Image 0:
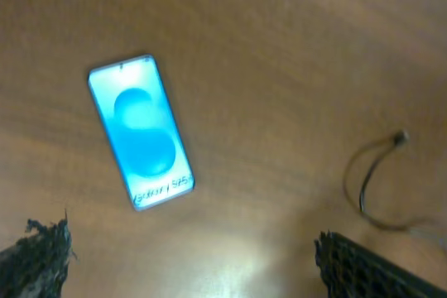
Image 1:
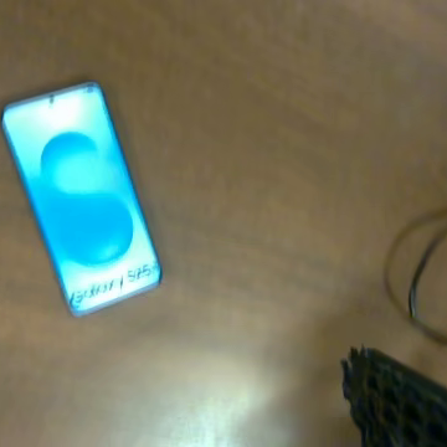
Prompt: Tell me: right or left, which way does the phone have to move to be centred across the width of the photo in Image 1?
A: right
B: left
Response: A: right

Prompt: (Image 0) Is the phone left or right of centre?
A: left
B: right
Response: A: left

